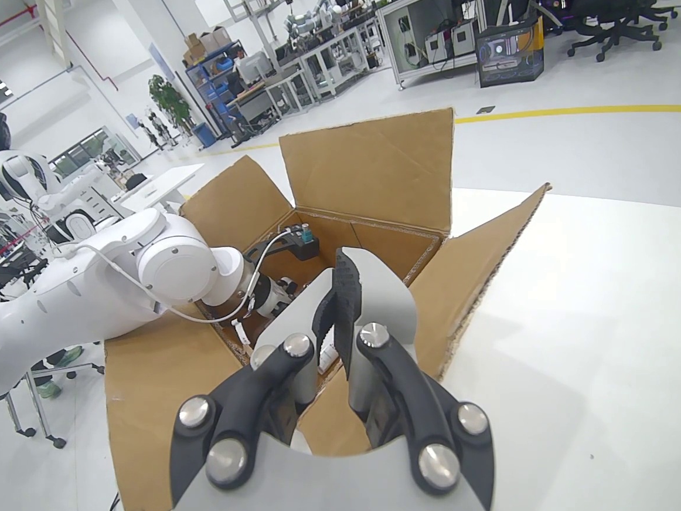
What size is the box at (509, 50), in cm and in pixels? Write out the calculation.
Physical size ≈ 50.4 cm
Opposite edges: (478, 55), (542, 46)
Size in pixels = √((542 - 478)² + (55 - 46)²) = 65 px
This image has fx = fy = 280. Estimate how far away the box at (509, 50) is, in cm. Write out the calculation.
Depth = focal length · physical size / size in pixels = 280 · 50.4 / 65 = 217.1 cm
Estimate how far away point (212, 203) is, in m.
0.416
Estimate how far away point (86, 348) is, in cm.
213.4
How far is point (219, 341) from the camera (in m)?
0.332
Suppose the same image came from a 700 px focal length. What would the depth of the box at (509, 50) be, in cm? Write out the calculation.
Depth = focal length · physical size / size in pixels = 700 · 50.4 / 65 = 542.8 cm
